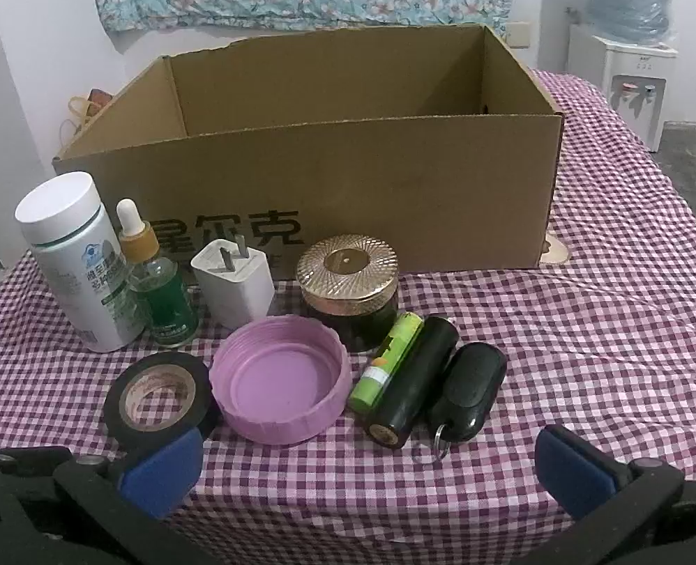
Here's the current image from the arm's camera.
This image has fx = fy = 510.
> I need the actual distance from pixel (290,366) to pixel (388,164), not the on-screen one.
12.9 cm
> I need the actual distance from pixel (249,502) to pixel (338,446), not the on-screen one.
5.4 cm
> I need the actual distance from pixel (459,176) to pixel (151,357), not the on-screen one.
21.2 cm
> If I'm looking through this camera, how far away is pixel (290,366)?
29.4 cm
